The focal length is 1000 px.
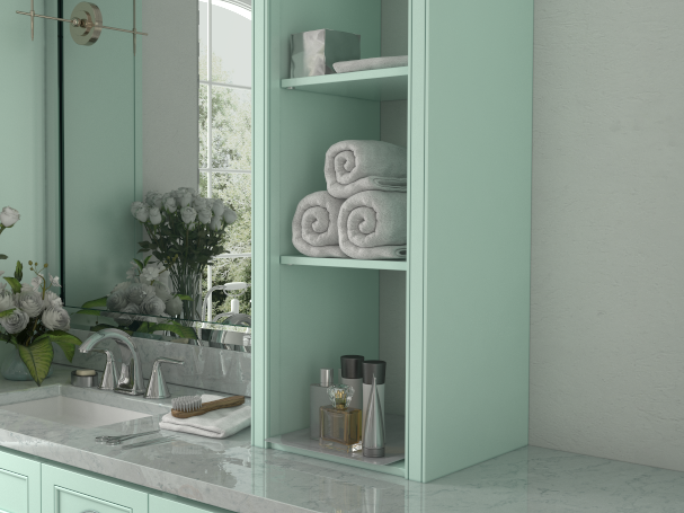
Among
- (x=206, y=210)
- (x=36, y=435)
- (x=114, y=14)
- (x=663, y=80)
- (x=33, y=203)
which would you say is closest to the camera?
(x=663, y=80)

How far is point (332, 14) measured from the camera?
97.8 inches

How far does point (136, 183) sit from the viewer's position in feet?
10.8

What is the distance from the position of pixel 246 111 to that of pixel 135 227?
62 centimetres

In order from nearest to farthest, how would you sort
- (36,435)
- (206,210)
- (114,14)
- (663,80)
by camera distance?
(663,80) < (36,435) < (206,210) < (114,14)

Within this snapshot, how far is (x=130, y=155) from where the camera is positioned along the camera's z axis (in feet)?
10.8

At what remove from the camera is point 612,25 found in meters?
2.24

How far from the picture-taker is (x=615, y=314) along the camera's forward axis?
89.0 inches

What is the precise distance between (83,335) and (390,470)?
1.68 meters

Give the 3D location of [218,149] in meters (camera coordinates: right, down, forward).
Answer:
(-0.38, -0.33, 3.04)

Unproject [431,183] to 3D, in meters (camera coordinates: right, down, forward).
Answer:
(0.18, -0.15, 2.05)

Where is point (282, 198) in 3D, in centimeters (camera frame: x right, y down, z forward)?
(-14, -14, 236)

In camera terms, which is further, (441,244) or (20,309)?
(20,309)

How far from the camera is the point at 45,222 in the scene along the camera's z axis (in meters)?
3.59

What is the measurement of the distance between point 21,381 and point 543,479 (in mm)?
1833

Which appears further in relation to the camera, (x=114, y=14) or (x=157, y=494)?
(x=114, y=14)

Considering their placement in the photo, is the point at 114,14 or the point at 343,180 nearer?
the point at 343,180

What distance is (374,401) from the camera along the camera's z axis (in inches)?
86.0

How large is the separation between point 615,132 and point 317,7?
774 millimetres

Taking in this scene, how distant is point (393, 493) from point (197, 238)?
4.42 ft

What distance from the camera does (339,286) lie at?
2544 millimetres

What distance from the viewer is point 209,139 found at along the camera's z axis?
3061mm

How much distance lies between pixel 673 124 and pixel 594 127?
0.18m
